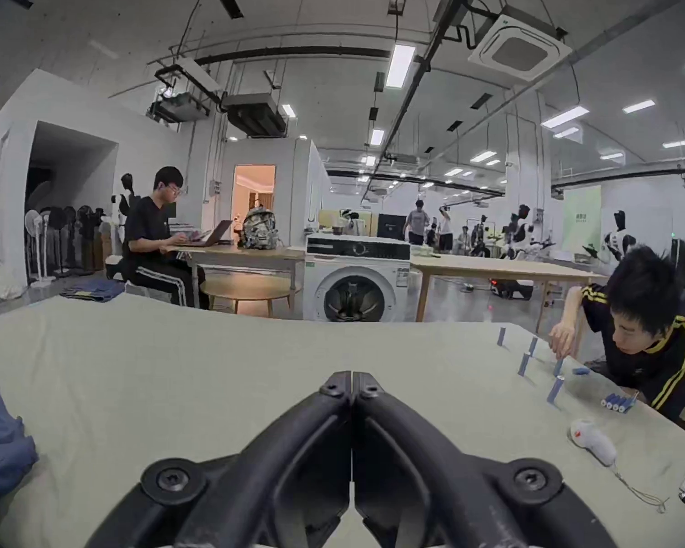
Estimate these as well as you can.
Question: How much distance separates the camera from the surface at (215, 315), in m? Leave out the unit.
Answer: 0.895

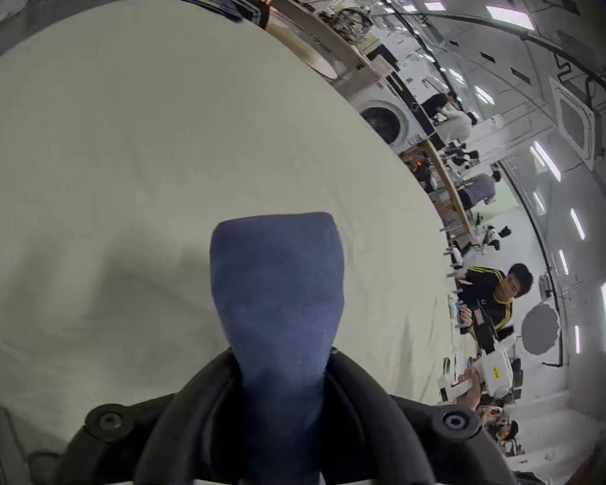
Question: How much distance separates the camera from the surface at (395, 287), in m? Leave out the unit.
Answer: 0.502

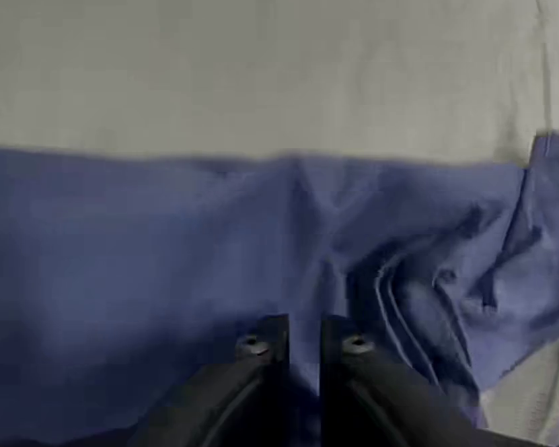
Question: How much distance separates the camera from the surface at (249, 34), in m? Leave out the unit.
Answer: 0.148

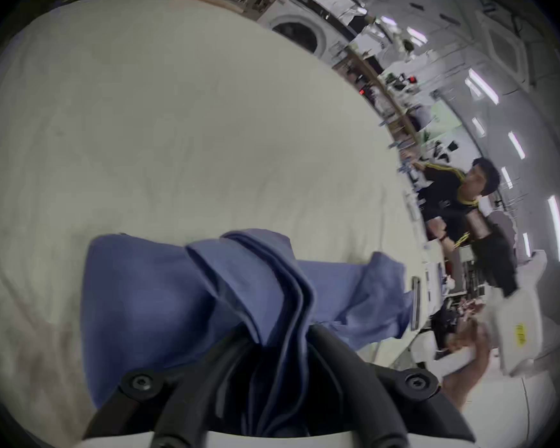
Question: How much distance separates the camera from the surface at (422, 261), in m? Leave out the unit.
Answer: 0.560

